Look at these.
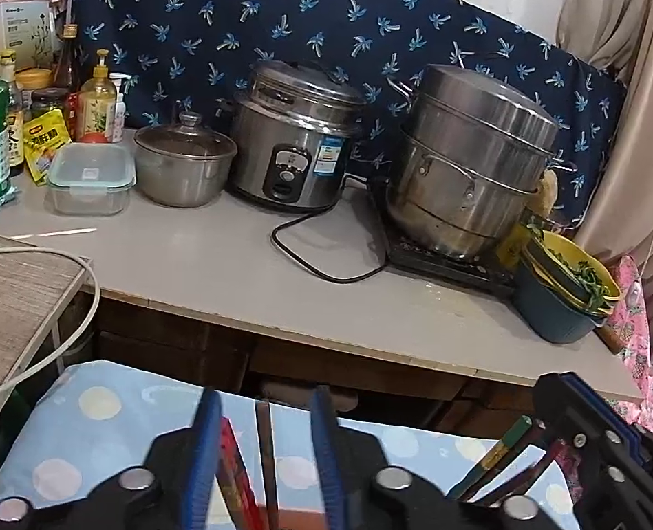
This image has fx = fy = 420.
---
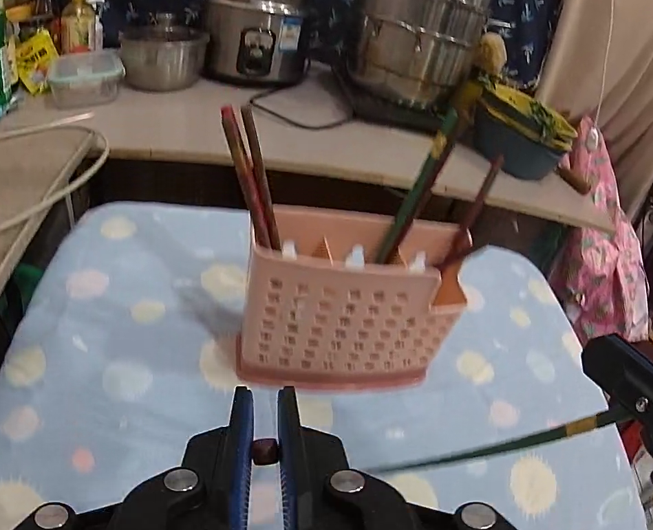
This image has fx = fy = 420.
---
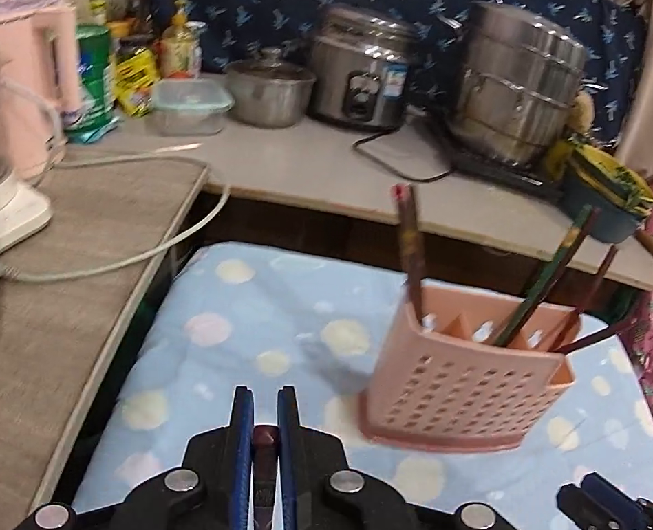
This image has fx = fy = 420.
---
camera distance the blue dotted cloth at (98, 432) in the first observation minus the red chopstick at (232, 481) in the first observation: 18.2 centimetres.
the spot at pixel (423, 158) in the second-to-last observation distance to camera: 75.9 centimetres.
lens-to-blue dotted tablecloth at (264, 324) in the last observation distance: 46.1 centimetres.
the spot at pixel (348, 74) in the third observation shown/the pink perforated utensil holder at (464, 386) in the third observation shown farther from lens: The spot at pixel (348, 74) in the third observation shown.
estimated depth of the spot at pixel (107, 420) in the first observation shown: 37.5 centimetres.
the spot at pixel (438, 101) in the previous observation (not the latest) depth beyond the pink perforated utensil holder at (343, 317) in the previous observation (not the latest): 52.0 centimetres.
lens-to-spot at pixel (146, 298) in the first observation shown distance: 50.0 centimetres.
